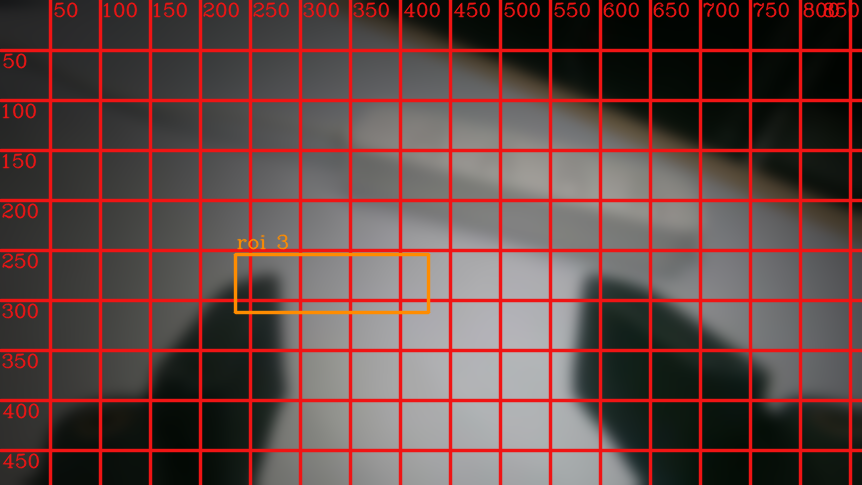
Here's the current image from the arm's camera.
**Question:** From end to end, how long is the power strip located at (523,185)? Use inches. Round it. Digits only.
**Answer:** 7

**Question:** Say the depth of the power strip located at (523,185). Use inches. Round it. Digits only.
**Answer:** 11

